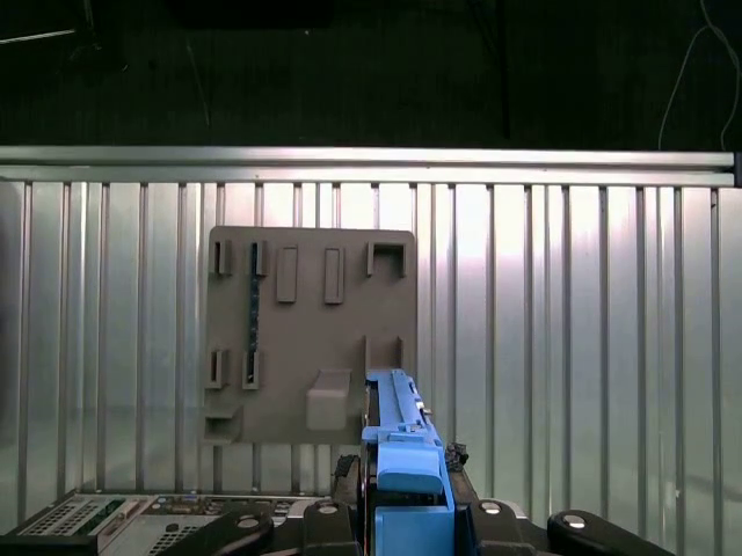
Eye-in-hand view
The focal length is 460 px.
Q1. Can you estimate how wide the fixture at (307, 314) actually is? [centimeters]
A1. roughly 21.0 cm

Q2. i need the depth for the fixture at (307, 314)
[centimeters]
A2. roughly 45.8 cm

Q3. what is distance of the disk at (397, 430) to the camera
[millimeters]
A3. roughly 154 mm

